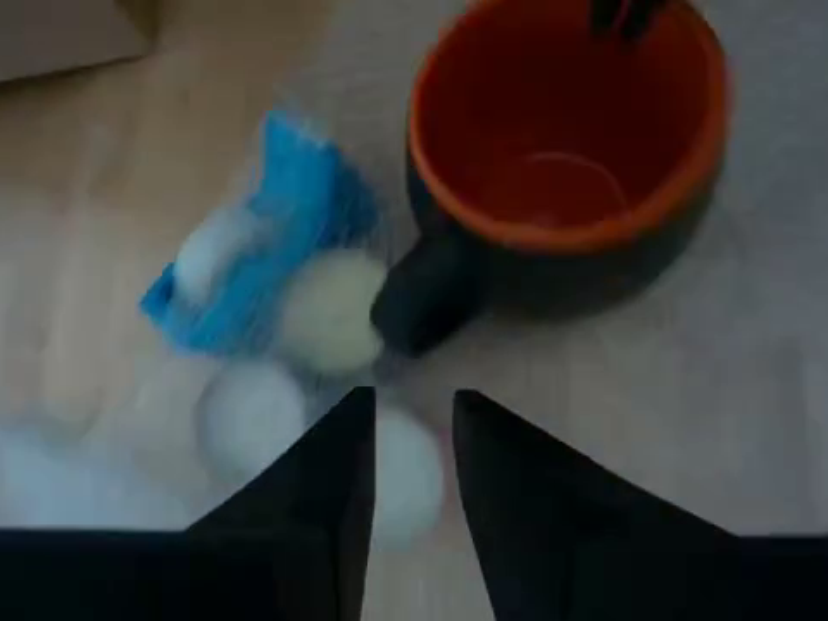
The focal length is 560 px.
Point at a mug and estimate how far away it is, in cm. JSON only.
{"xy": [568, 119], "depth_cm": 20.5}
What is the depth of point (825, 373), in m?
0.213
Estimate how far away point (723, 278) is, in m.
0.232
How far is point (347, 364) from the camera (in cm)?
24.5
